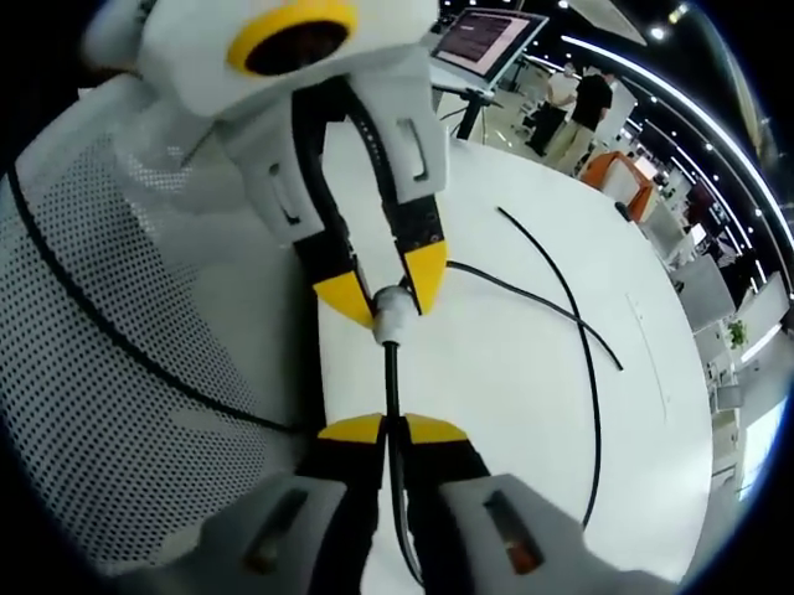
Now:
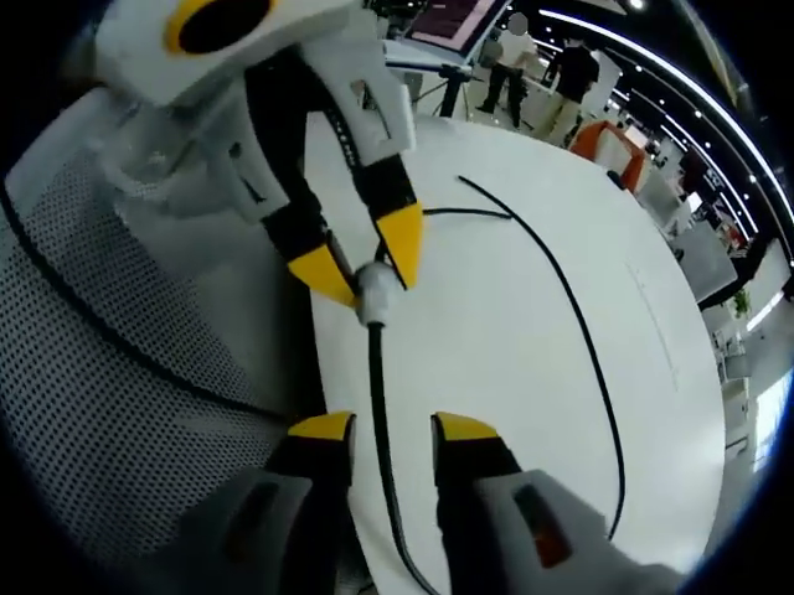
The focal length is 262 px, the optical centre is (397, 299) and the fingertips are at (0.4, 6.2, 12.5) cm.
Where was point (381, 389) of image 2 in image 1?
[395, 403]
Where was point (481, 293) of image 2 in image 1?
[493, 321]
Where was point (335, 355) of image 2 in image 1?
[341, 366]
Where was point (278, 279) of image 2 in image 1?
[291, 288]
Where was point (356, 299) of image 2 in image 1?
[374, 319]
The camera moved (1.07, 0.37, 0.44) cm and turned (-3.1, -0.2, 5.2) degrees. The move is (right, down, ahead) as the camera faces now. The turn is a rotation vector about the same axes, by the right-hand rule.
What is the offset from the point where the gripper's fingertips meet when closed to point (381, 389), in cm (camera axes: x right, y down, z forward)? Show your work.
In image 1: (395, 403)
Lens distortion: small
Corrected for the turn = (395, 403) rotated by (3.1, 0.2, -5.2) degrees = (405, 387)
Shift in x = 405 - 381 = 24 px
Pixels from centre = 405 - 397 = 8 px
Depth = (focal length × move right - pixels from centre × move ahead) / shift = (262 × 1.07 - 8 × 0.44) / 24 = (280.34 - 3.52) / 24 = 276.82 / 24 = 11.5 cm
Right of the camera = (x - centre x) × depth / focal length = (381 - 397) × 11.5 / 262 = -0.7 cm
Down from the camera = (y - centre y) × depth / focal length = (389 - 299) × 11.5 / 262 = 4.0 cm
From the fingertips = (right, down, depth) - fingertips = (-0.7, 4.0, 11.5) - (0.4, 6.2, 12.5) = (-1.1, -2.2, -1.0) cm
Between the fingers? no
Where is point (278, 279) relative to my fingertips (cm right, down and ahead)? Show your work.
In image 1: (291, 288)
Lens distortion: too large to triangulate
Depth ≈ 24.2 cm
Right of the camera ≈ -11.8 cm
Down from the camera ≈ -2.0 cm
From the fingertips = (right, down, depth) - fingertips = (-11.8, -2.0, 24.2) - (0.4, 6.2, 12.5) = (-12.2, -8.2, 11.7) cm
Between the fingers? no
